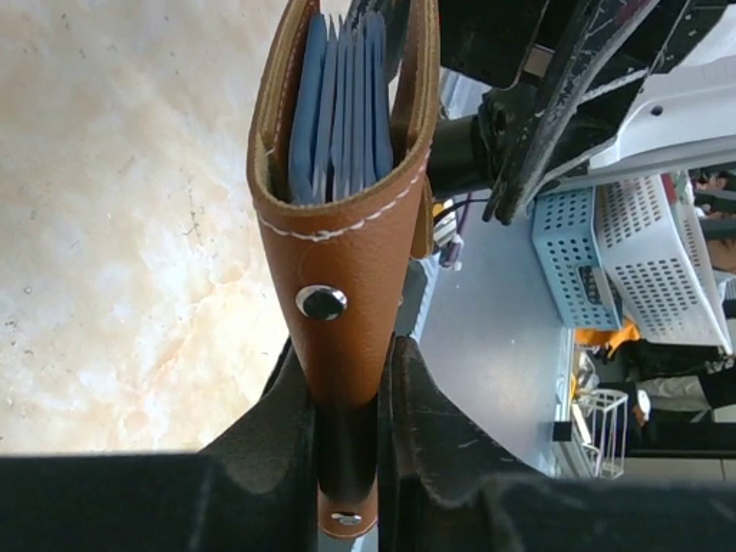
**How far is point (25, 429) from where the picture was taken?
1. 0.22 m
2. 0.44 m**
1. 0.22 m

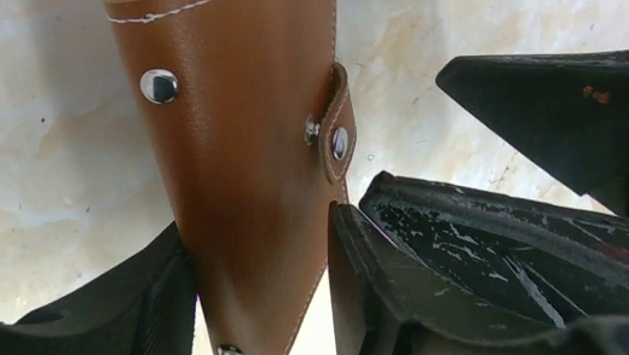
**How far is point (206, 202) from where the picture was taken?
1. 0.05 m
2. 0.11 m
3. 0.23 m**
2. 0.11 m

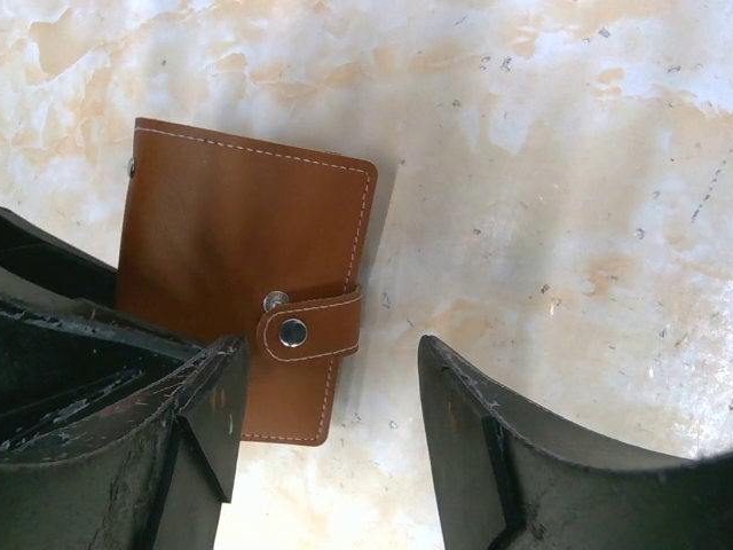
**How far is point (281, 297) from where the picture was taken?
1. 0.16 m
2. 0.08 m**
1. 0.16 m

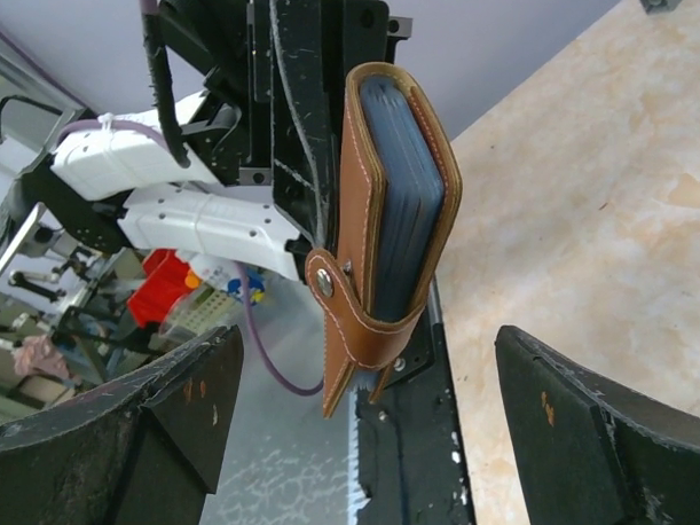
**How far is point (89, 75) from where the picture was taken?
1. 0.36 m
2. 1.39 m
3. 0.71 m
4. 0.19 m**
3. 0.71 m

